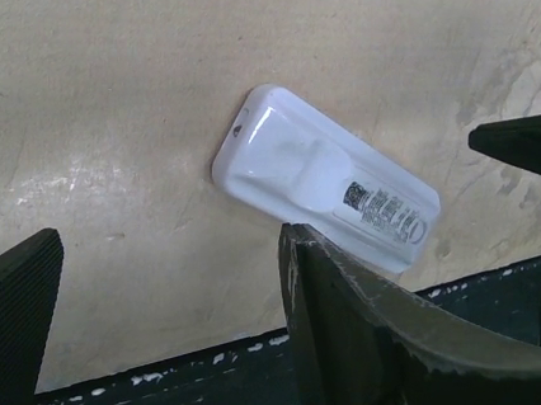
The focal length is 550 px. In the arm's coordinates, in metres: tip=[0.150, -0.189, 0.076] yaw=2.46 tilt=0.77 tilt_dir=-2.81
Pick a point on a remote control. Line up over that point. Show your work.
Remote control: pixel (327, 179)
Where the gripper would land: (100, 173)
Gap right in the picture ≈ 0.092 m
Gap up in the picture ≈ -0.008 m
Picture right, in the arm's axes = (cos(yaw), sin(yaw)) = (cos(2.46), sin(2.46)) = (-0.777, 0.630)
Picture up, in the arm's axes = (-sin(yaw), cos(yaw)) = (-0.630, -0.777)
Move = gap right * picture right + gap up * picture up = 0.092 * (-0.777, 0.630) + (-0.008) * (-0.630, -0.777) = (-0.066, 0.064) m
New position = tip + move = (0.150, -0.189) + (-0.066, 0.064) = (0.084, -0.125) m
Distance to move = sqrt((-0.066)^2 + 0.064^2) = 0.092 m
Lined up before the move (within 0.02 m)? 0.092 >= 0.02, so no
